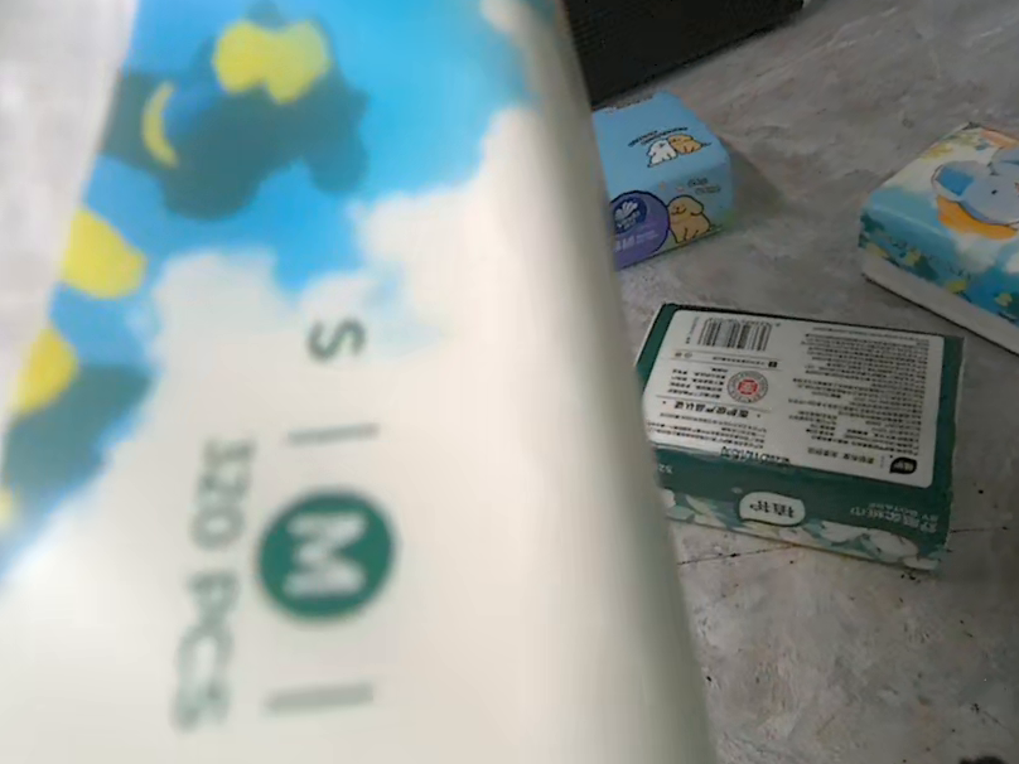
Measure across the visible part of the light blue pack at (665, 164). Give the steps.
Real span ≈ 9.5 cm
Edge pixels: (654, 95), (678, 245)
Span in the image = sqrt((678 - 654)^2 + (245 - 95)^2) = 152 px
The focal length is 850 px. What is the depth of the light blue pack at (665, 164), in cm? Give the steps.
Depth = focal length * real span / span in the image = 850 * 9.5 / 152 = 53.1 cm
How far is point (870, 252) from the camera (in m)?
0.469
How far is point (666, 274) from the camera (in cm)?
53.1
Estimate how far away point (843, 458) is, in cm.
34.3
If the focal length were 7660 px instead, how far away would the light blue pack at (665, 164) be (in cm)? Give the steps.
Depth = focal length * real span / span in the image = 7660 * 9.5 / 152 = 478.8 cm
